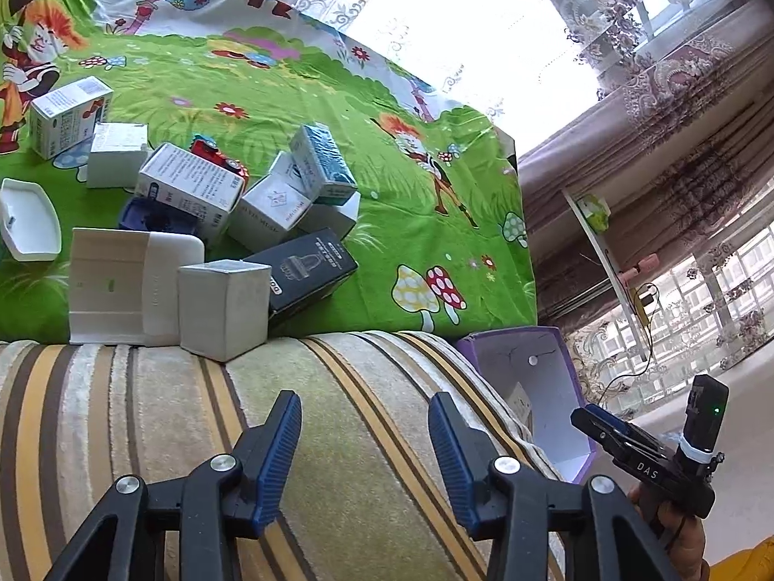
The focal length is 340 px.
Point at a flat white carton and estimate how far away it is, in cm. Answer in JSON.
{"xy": [117, 288], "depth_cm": 15.6}
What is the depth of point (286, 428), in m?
0.097
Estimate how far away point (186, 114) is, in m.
0.259
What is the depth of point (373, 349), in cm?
21.0
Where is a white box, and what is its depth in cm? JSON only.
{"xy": [223, 310], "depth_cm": 14.7}
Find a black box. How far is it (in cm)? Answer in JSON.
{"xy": [308, 271], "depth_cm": 21.2}
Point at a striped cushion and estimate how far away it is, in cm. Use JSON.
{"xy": [149, 425], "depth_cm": 10.5}
